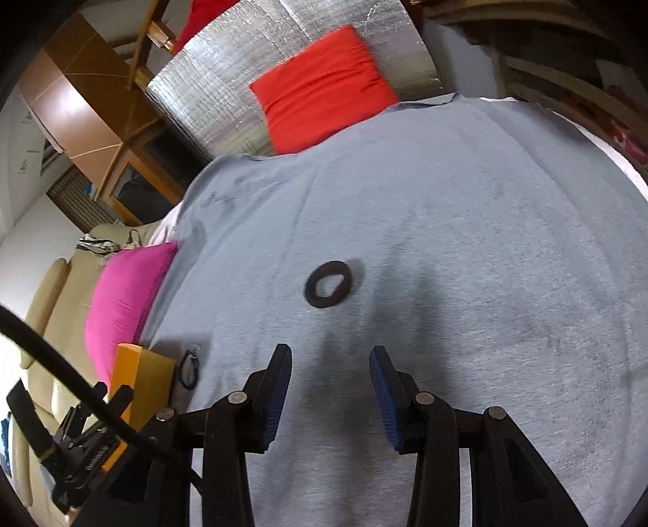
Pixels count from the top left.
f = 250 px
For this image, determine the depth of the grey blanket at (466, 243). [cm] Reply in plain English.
Approximately 19.0 centimeters.

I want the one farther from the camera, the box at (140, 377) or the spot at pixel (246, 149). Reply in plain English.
The spot at pixel (246, 149) is the farther one.

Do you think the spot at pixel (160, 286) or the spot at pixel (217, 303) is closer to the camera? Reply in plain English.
Should be the spot at pixel (217, 303).

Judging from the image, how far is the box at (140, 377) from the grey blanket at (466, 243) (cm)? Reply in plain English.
Approximately 41.8 centimeters.

